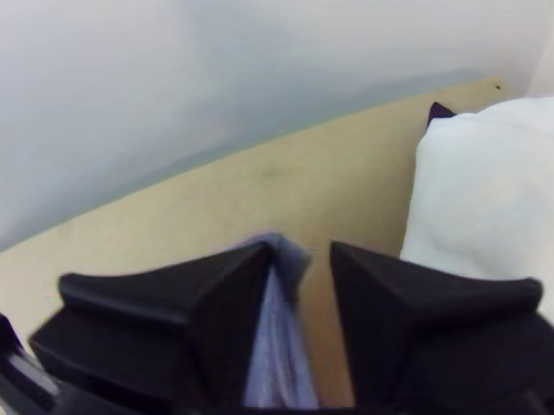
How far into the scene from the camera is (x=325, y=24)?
234 mm

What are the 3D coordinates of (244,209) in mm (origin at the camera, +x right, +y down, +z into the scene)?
(-29, 2, 252)

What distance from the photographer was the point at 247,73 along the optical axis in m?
0.264

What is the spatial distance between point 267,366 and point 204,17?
0.287m

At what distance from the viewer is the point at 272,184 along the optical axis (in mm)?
256

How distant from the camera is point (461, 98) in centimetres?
24.5

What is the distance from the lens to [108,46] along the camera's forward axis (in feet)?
0.631

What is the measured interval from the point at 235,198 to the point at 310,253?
0.290 ft

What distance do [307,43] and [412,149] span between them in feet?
0.492

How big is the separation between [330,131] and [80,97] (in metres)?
0.266

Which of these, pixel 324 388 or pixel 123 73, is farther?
pixel 123 73

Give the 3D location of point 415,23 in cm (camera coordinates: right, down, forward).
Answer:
(15.8, -21.2, 24.5)

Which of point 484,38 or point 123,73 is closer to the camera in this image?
point 123,73

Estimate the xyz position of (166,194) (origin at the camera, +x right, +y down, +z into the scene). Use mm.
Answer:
(-118, -11, 283)

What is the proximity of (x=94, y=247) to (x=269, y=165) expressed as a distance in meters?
0.228

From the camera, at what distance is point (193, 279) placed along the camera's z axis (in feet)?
0.200

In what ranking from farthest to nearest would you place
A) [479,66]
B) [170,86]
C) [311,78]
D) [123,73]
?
[479,66] → [311,78] → [170,86] → [123,73]

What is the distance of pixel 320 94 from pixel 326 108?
0.082ft

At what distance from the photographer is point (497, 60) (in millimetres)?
315

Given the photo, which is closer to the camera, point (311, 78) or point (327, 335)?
point (327, 335)

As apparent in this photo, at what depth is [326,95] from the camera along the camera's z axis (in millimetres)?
316

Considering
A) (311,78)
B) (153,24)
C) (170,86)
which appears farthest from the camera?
(311,78)

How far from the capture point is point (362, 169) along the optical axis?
240mm
